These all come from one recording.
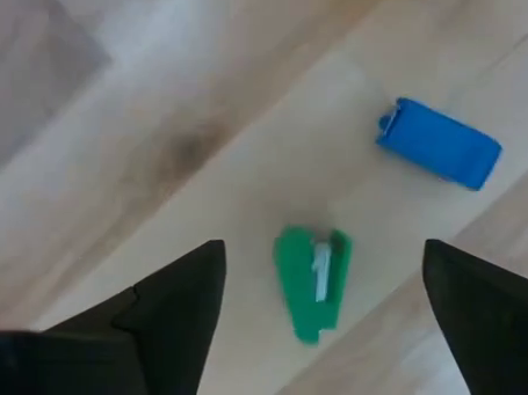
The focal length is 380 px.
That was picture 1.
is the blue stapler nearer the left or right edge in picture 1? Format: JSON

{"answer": "right"}

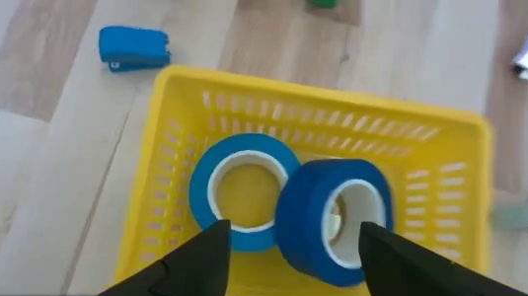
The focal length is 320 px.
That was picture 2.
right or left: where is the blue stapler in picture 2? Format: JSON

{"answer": "left"}

